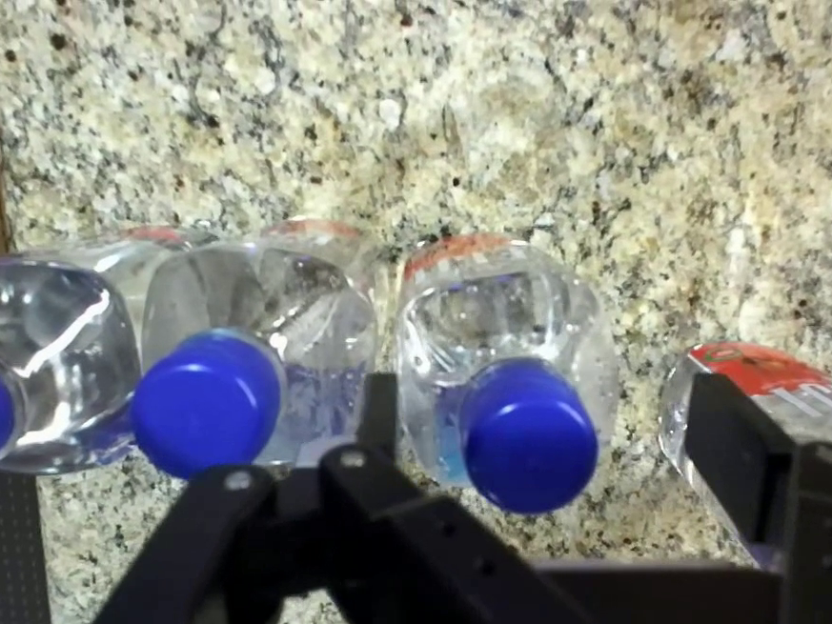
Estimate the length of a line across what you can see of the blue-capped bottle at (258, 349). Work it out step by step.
Real span ≈ 6.3 cm
Edges: (144, 334), (371, 365)
Span in the image = √((371 - 144)² + (365 - 334)²) = 229 px
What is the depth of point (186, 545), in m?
0.10
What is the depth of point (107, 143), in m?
0.31
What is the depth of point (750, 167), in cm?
31.1
